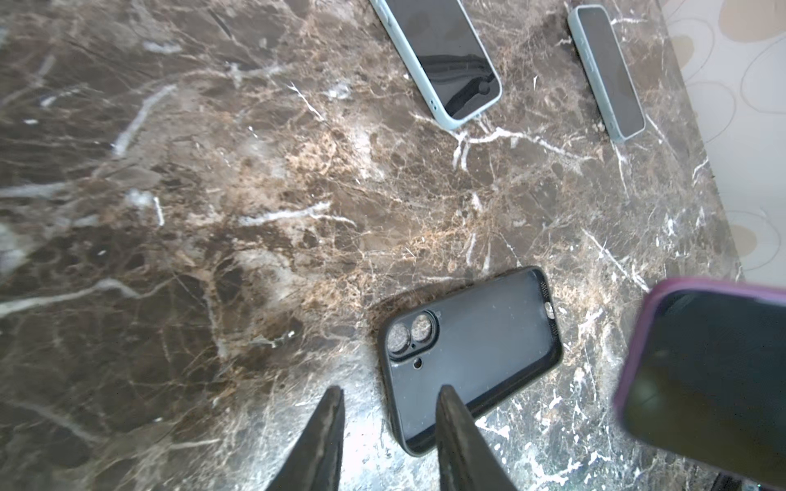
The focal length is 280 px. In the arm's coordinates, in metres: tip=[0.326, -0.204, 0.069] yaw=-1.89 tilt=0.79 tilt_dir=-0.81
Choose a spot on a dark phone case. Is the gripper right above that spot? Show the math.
Dark phone case: pixel (492, 346)
Where the gripper would land: (337, 369)
Offset right in the picture ≈ 0.110 m
Offset up in the picture ≈ 0.004 m
Picture right, in the arm's axes = (cos(yaw), sin(yaw)) = (cos(-1.89), sin(-1.89)) = (-0.314, -0.949)
Picture up, in the arm's axes = (-sin(yaw), cos(yaw)) = (0.949, -0.314)
Move = offset right × picture right + offset up × picture up = 0.110 × (-0.314, -0.949) + 0.004 × (0.949, -0.314) = (-0.031, -0.106) m
Goal = tip + move = (0.326, -0.204) + (-0.031, -0.106) = (0.295, -0.310) m
Length of the move = √((-0.031)² + (-0.106)²) = 0.110 m
Lined up (within 0.02 m)? 0.110 ≥ 0.02, so no
